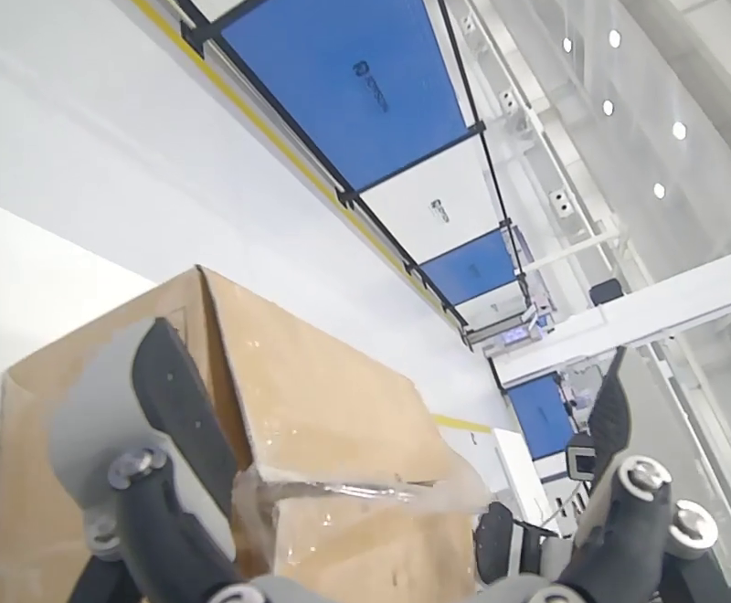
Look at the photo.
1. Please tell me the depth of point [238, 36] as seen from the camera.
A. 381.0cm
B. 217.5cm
B
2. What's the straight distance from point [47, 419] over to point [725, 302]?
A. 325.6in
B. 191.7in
A
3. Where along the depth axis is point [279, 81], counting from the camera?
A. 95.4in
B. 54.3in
A
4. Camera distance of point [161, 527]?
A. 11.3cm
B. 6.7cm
B
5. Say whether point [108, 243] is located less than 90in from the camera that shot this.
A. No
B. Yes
B
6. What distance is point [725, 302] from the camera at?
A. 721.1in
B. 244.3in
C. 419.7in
B
